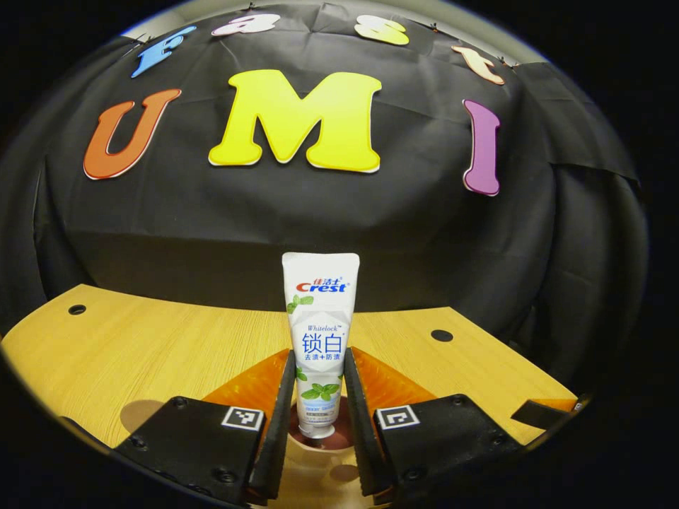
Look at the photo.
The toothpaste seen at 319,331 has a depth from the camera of 4.7 in.
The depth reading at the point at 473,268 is 19.5 in.
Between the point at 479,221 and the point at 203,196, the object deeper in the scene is the point at 479,221.
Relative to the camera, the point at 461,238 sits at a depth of 19.0 in.
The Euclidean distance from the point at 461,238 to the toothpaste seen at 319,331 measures 18.9 in.
